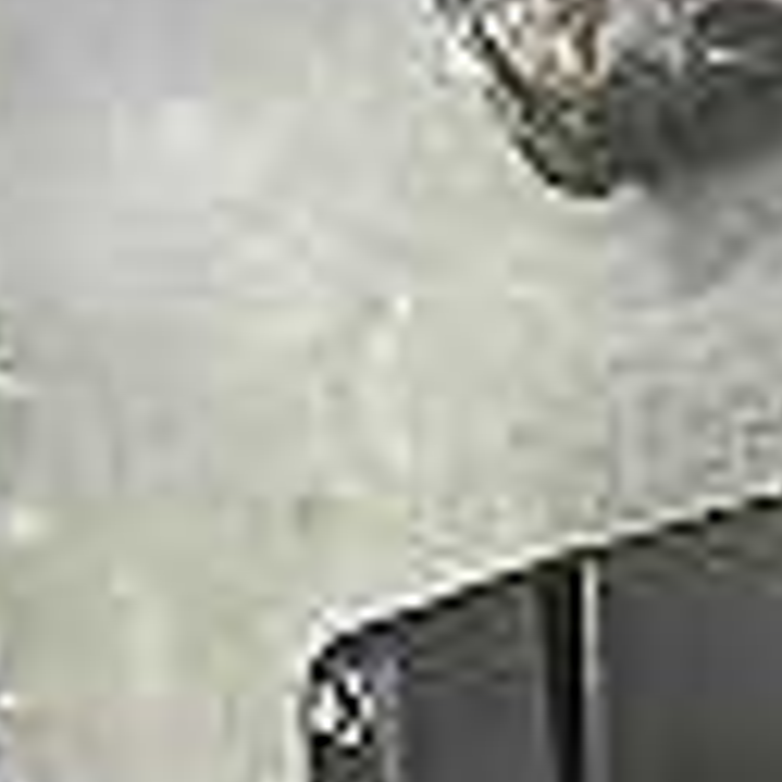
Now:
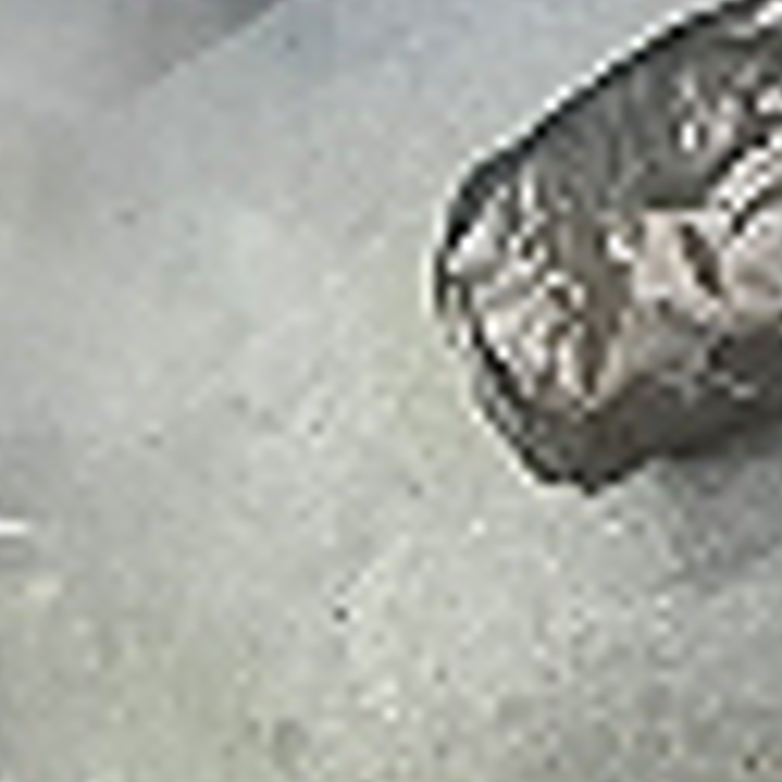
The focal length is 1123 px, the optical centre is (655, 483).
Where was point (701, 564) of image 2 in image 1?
[688, 272]
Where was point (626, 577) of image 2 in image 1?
[620, 298]
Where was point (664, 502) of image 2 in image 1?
[651, 221]
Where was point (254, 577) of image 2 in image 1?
[262, 366]
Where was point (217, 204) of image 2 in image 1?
[190, 23]
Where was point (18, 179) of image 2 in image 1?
out of view
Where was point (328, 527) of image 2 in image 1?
[332, 305]
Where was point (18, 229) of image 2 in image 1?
out of view
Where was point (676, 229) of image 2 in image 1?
out of view
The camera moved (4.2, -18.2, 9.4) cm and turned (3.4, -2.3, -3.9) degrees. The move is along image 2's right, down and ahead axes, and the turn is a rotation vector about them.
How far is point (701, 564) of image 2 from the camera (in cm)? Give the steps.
Match in image 1: (688, 272)
Lens distortion: small
With the camera's turn undone = (688, 272) rotated by (-3.4, 2.3, 3.9) degrees = (745, 344)
Parallax in y = 344 - 564 = -220 px
Pixels from centre = 344 - 483 = -139 px
Depth = (focal length * move down - pixels from centre * move ahead) / parallax = (1123 * (-18.2) - (-139) * 9.4) / (-220) = (-20438.6 - (-1306.6)) / (-220) = -19132 / (-220) = 87.0 cm
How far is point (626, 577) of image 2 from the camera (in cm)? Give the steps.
Match in image 1: (620, 298)
Lens distortion: small
With the camera's turn undone = (620, 298) rotated by (-3.4, 2.3, 3.9) degrees = (675, 365)
Parallax in y = 365 - 577 = -212 px
Pixels from centre = 365 - 483 = -118 px
Depth = (focal length * move down - pixels from centre * move ahead) / parallax = (1123 * (-18.2) - (-118) * 9.4) / (-212) = (-20438.6 - (-1109.2)) / (-212) = -19329.4 / (-212) = 91.2 cm
